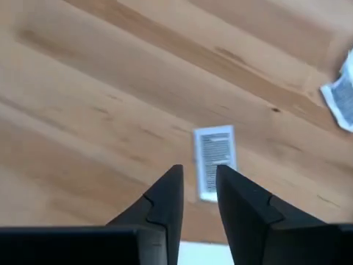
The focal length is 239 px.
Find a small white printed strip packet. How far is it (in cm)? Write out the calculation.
Pixel: (215, 156)
Edges: (195, 165), (236, 162)
Size in pixels = √((236 − 195)² + (165 − 162)²) = 41 px
True size ≈ 3.5 cm
Distance = focal length × true size / size in pixels = 239 × 3.5 / 41 = 20.4 cm
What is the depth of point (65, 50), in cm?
18.2
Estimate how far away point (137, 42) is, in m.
0.19
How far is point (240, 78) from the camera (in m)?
0.20
